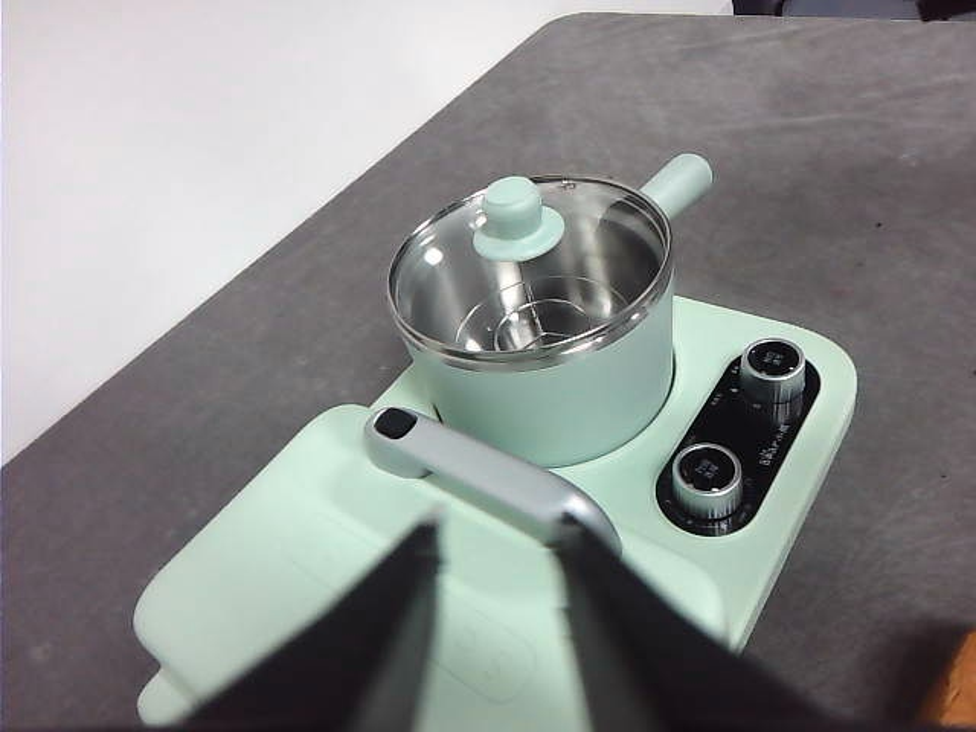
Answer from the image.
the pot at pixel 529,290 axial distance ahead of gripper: 0.328 metres
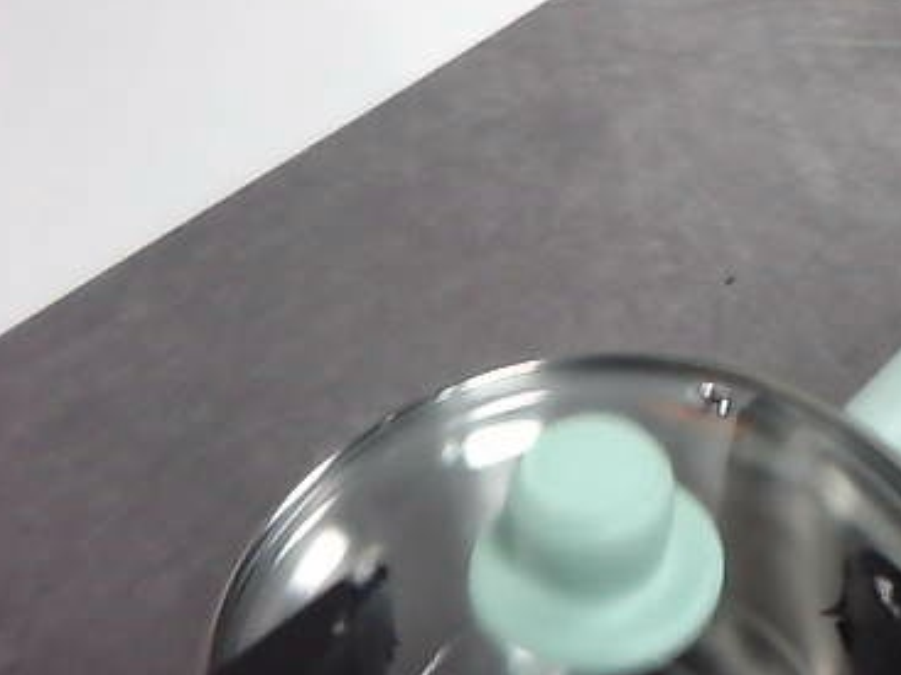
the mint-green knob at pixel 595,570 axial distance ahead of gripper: 0.068 metres
